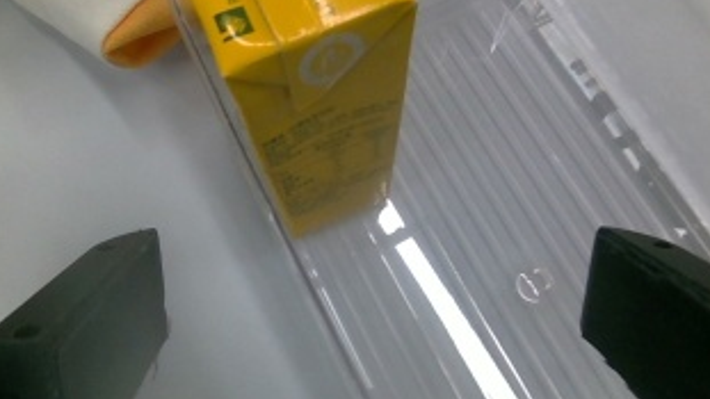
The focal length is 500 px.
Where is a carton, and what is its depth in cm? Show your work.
Location: (318, 85)
Endpoints: (231, 95), (415, 19)
Span in pixels = sqrt((415 - 231)**2 + (95 - 19)**2) = 199 px
Actual span ~ 4.0 cm
Distance from the camera = focal length * actual span / span in pixels = 500 * 4.0 / 199 = 10.1 cm
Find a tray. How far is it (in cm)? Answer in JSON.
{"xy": [530, 290], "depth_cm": 19.0}
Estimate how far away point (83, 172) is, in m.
0.21
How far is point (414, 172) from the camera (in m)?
0.20
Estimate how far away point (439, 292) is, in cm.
19.1
